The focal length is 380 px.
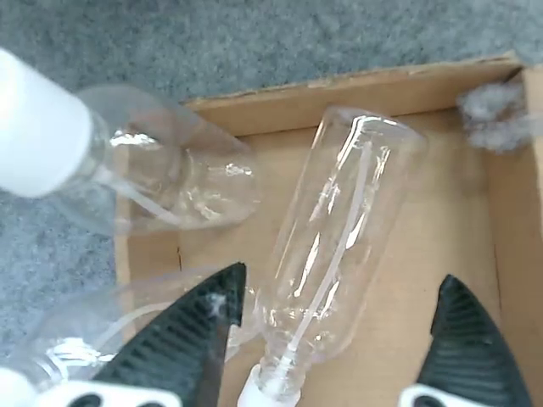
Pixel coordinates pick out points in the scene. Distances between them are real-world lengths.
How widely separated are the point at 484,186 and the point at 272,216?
0.296 ft

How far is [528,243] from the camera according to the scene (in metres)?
0.130

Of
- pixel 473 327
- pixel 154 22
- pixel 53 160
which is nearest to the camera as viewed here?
pixel 53 160

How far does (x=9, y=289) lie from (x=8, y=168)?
18.5 centimetres

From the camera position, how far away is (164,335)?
0.303 ft

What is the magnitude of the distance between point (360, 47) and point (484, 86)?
63 mm

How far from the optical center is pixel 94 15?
200mm

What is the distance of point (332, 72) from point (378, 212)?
6.6 centimetres

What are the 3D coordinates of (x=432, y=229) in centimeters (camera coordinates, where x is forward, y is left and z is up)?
(16.2, -6.4, -1.1)

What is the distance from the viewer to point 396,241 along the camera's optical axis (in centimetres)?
16.4

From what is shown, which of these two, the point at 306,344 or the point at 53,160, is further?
the point at 306,344

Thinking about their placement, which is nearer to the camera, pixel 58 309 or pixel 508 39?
pixel 508 39

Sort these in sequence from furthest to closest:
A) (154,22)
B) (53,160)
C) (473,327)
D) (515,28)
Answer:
(154,22) → (515,28) → (473,327) → (53,160)

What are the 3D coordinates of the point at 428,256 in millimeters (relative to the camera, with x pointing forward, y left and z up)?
(162, -62, -22)

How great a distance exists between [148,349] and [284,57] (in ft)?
0.459

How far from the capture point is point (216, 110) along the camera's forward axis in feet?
0.483

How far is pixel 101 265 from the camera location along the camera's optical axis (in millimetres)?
196

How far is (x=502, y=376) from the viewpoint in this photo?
78 mm

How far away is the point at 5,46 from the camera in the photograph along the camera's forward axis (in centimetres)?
21.2

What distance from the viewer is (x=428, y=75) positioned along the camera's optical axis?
0.126 m

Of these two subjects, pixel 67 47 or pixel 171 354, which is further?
pixel 67 47

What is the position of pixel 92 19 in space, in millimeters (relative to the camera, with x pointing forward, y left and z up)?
(200, 99, 97)

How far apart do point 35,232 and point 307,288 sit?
0.149 m
